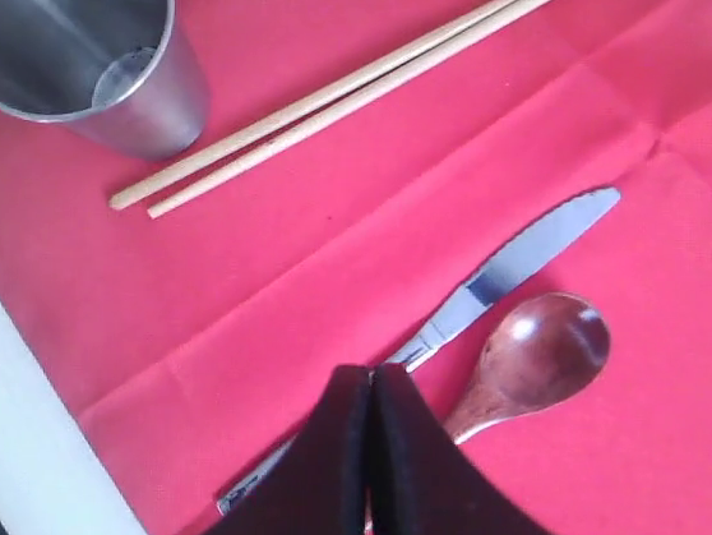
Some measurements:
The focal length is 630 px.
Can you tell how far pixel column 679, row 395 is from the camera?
Estimated at 25.5 cm.
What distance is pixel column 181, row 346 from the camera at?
That's 27.2 cm.
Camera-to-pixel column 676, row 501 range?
Maybe 25.1 cm.
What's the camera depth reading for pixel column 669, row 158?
The depth is 26.7 cm.
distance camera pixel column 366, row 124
It's roughly 28.1 cm from the lens.
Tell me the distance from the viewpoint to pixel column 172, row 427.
26.7 cm from the camera.
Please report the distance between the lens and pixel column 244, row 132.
Around 28.1 cm.
